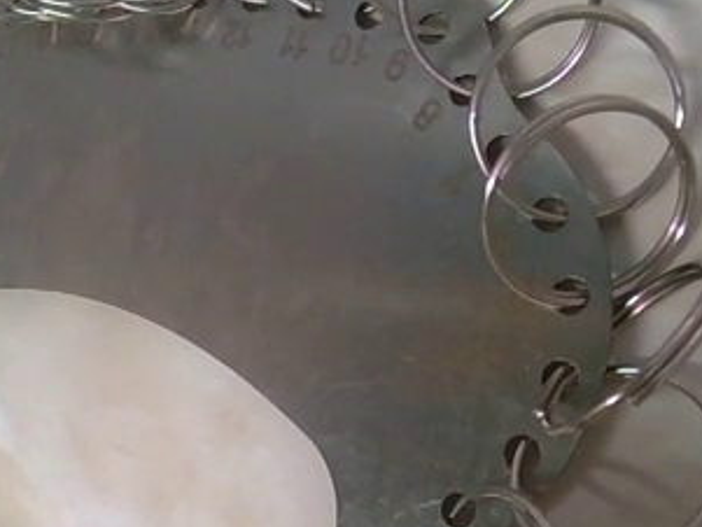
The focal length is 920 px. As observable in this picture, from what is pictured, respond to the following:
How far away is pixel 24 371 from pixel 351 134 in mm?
65

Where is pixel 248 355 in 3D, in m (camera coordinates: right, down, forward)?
(-0.013, 0.012, 0.122)

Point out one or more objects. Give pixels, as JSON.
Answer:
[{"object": "keyring", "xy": [106, 166]}]

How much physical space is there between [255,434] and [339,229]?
0.029 m

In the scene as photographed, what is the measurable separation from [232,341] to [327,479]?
0.077 ft

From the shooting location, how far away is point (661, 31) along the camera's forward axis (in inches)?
4.06

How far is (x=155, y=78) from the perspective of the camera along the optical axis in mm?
137

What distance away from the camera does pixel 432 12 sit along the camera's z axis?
0.384 ft

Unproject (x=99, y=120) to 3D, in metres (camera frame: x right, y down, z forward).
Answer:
(-0.037, -0.021, 0.140)

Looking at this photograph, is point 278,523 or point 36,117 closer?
point 278,523

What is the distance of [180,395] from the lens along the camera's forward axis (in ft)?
0.416

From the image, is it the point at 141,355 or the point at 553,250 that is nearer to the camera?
the point at 553,250

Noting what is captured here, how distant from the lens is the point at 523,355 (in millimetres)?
100

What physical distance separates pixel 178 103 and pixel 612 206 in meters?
0.065

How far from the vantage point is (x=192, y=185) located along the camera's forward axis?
0.130 metres

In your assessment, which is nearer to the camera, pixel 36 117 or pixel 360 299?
pixel 360 299

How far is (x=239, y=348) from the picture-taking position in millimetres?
123

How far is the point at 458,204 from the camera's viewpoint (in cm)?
10.9
